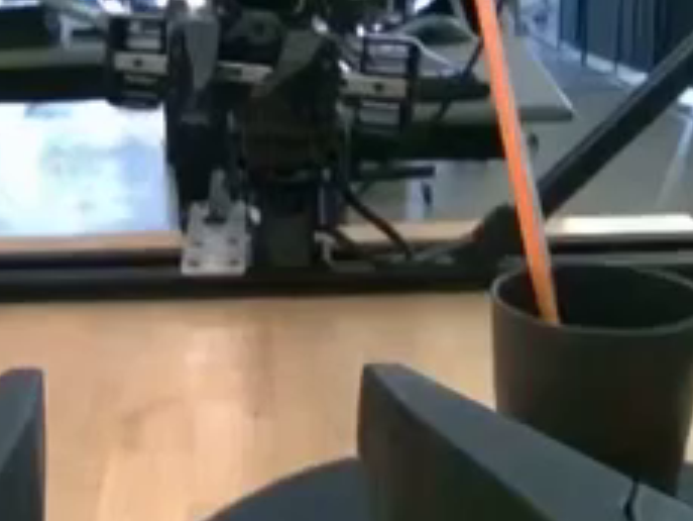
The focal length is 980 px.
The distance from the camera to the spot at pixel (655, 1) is 207.2 inches.
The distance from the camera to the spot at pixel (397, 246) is 31.8 inches.
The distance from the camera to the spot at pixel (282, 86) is 21.2 inches.
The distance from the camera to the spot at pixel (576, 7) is 236.8 inches.
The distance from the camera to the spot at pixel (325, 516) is 19.3 inches.
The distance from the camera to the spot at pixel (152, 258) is 31.7 inches.
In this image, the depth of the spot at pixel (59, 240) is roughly 35.6 inches.
